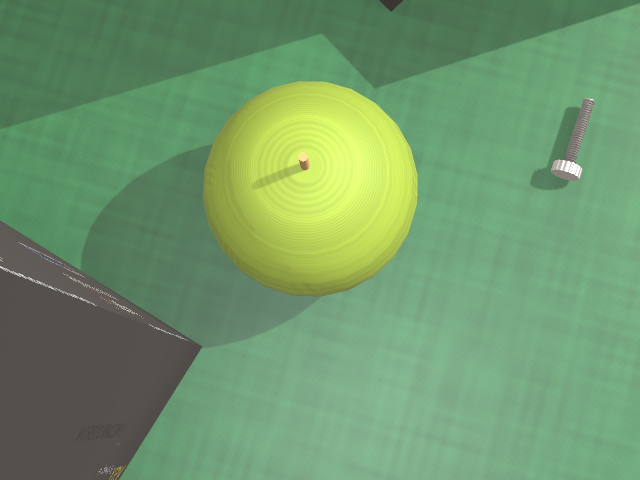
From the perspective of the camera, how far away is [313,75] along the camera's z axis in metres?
0.343

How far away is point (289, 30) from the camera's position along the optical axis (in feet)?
1.135

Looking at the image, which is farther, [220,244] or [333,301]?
[333,301]

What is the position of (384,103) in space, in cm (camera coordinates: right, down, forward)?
(2.2, -4.6, 34.0)

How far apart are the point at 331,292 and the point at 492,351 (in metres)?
0.062

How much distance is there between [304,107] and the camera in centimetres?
28.3

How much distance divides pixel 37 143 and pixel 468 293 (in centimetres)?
15.5

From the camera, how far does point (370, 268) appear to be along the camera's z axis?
29.2 cm

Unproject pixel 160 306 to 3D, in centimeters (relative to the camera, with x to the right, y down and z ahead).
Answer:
(-5.3, 2.2, 33.2)

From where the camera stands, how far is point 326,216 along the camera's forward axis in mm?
276

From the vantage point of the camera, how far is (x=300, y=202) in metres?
0.275

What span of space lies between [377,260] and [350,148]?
0.115 feet

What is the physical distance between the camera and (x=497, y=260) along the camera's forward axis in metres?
0.330

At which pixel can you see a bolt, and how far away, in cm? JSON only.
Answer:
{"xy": [568, 164], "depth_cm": 32.5}

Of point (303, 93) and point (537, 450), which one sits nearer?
point (303, 93)

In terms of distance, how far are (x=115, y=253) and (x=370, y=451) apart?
10.7 cm

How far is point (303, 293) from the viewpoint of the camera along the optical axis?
0.976ft

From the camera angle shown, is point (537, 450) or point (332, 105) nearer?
point (332, 105)
